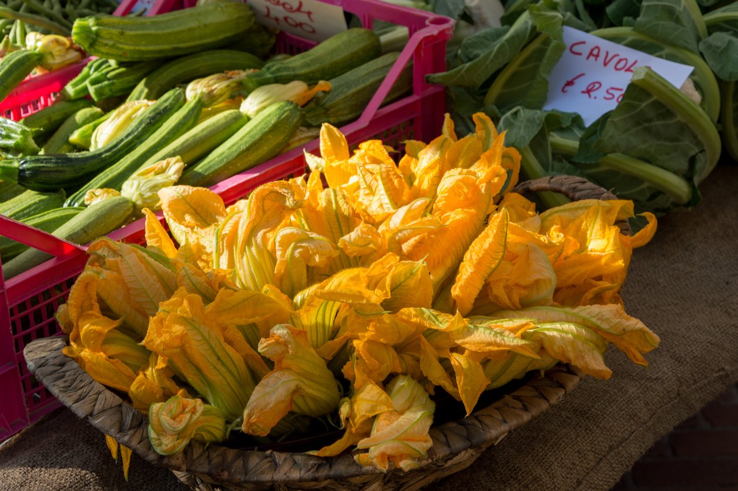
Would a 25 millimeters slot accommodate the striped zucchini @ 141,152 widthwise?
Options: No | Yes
No
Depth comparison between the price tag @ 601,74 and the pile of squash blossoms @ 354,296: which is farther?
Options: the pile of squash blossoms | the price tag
the price tag
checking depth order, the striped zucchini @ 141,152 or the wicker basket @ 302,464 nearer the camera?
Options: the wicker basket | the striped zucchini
the wicker basket
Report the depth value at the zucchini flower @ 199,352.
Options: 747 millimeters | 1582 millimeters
747 millimeters
